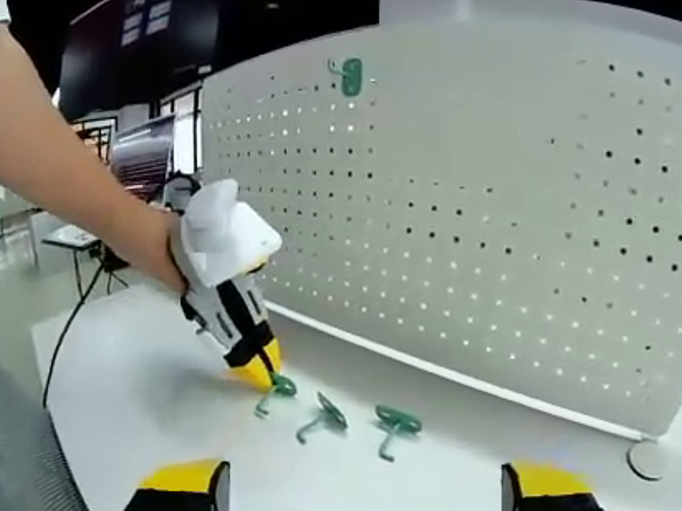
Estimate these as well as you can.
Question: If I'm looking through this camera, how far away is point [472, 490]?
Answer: ~20.9 cm

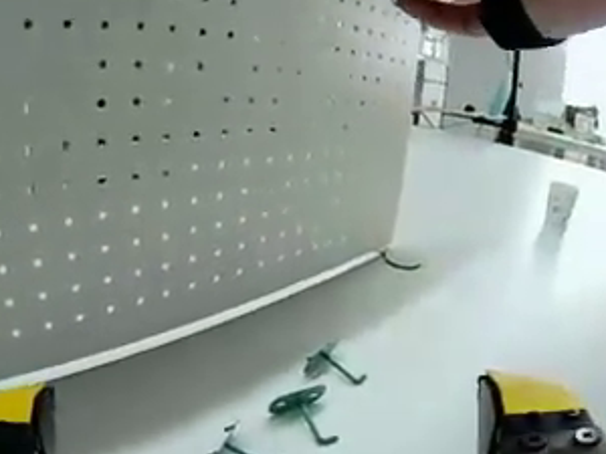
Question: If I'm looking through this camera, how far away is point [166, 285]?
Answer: ~33.6 cm

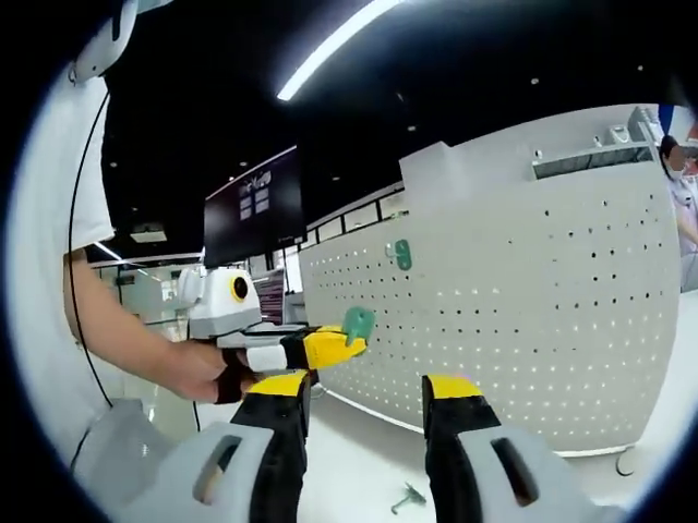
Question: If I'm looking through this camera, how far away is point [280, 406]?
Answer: ~6.9 cm

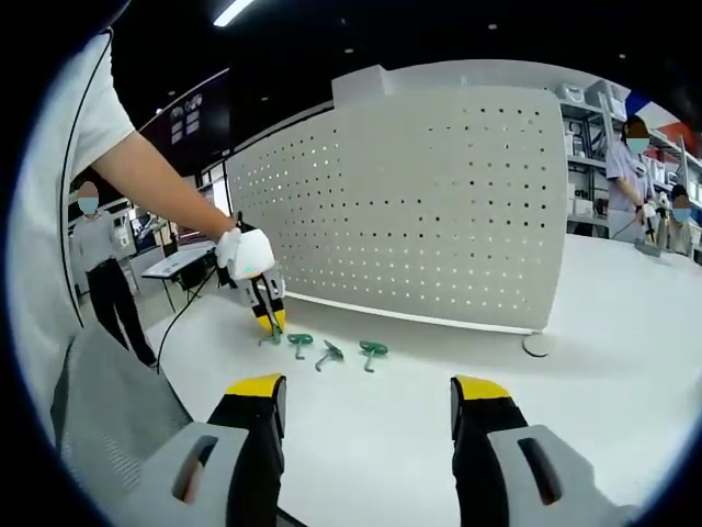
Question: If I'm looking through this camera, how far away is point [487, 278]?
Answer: ~31.1 cm

